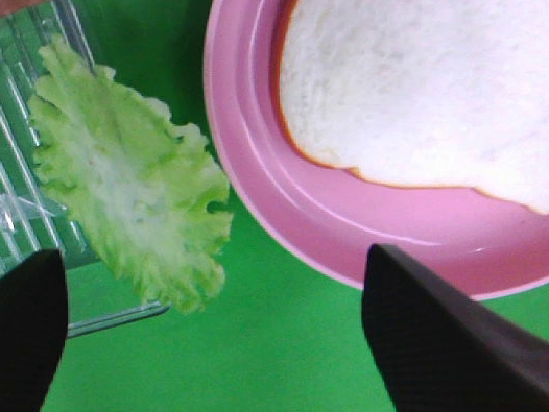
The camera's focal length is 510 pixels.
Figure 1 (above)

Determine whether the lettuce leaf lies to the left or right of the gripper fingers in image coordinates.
Left.

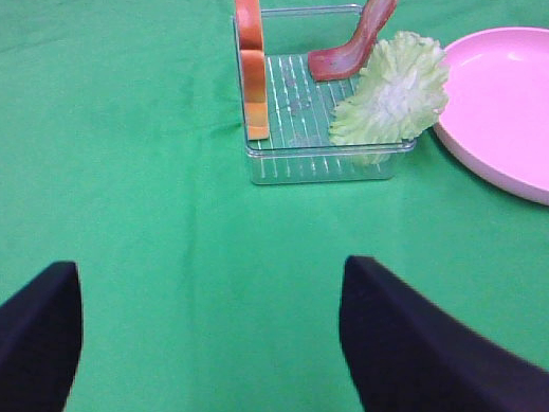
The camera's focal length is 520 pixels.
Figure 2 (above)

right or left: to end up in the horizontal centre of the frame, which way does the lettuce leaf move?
Left.

